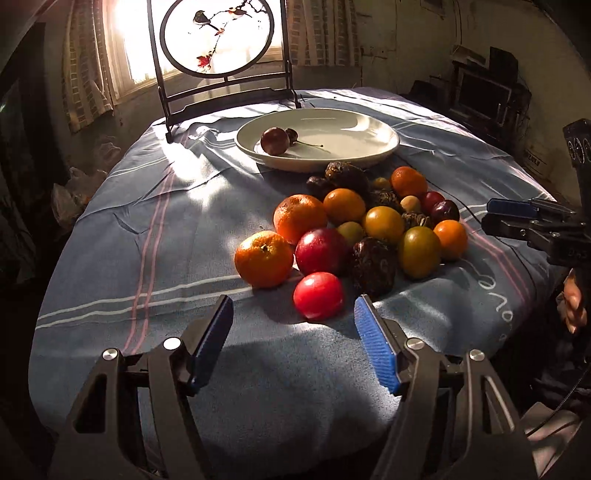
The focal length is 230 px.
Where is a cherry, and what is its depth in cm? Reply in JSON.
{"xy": [292, 136], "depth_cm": 33.2}
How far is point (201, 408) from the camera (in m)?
0.10
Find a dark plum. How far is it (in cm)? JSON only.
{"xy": [274, 140], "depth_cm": 30.0}
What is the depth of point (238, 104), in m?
0.53
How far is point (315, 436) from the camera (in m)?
0.09
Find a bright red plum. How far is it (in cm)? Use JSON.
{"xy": [318, 295], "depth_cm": 13.2}
